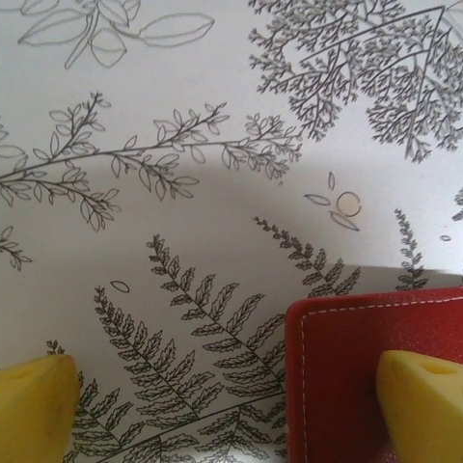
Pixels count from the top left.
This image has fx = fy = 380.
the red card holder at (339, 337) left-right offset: Right: 3 cm
